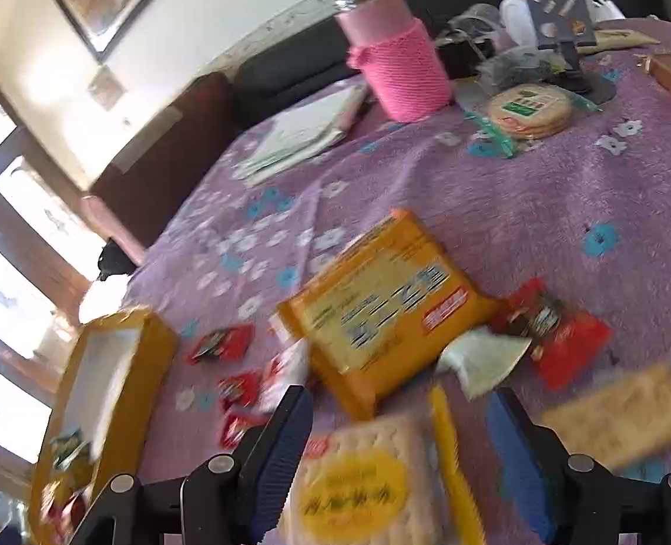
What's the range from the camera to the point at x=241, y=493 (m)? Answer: 0.068 metres.
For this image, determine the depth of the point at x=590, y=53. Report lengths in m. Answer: 0.288 metres.
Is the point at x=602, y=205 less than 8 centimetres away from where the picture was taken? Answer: No.
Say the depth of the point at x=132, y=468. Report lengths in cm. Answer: 25.3 centimetres.
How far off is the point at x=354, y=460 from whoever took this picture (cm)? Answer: 14.7 centimetres.
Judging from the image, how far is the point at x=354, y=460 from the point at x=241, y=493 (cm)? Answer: 9.2 centimetres.
